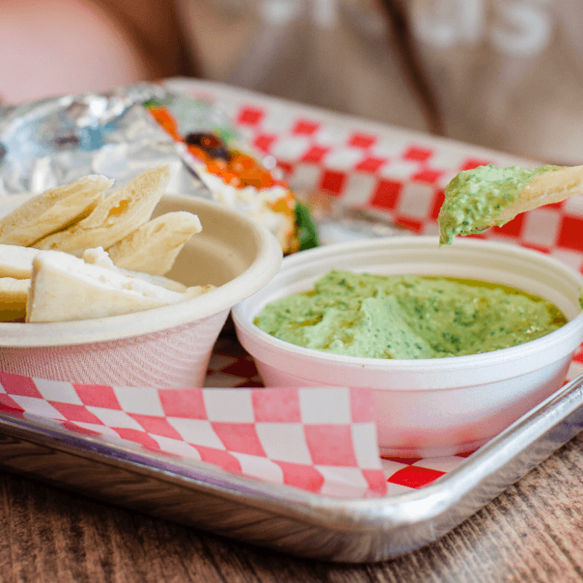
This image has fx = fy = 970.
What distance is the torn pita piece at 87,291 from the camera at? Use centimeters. 28.4 centimeters
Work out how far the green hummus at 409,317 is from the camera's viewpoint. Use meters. 0.345 meters
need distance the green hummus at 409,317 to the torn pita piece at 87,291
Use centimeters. 11.9 centimeters
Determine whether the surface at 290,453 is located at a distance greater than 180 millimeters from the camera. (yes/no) yes
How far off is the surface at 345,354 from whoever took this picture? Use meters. 0.316 meters
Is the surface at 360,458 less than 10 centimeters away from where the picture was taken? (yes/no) no
